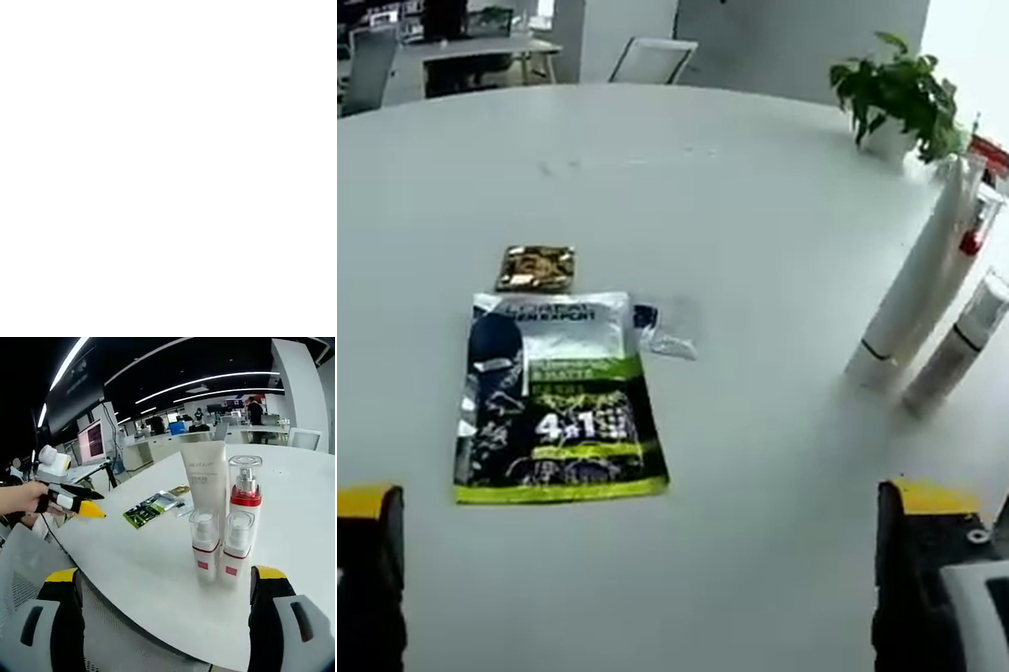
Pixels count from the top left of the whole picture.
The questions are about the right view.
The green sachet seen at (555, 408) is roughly 117 mm across.
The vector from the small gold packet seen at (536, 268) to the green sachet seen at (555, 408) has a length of 146 mm.
